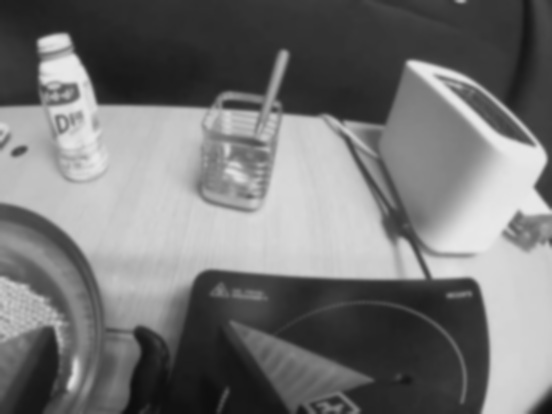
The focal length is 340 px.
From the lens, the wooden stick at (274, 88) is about 37.6 cm away.
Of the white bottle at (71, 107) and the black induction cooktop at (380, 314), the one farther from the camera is the white bottle.
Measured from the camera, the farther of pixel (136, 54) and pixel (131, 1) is pixel (136, 54).
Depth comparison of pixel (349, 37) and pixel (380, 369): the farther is pixel (349, 37).
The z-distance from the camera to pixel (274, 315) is 23.4 cm.
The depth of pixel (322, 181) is 44.9 cm.
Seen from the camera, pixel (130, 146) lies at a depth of 44.1 cm.
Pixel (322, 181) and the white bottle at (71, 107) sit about 32.7 cm from each other.
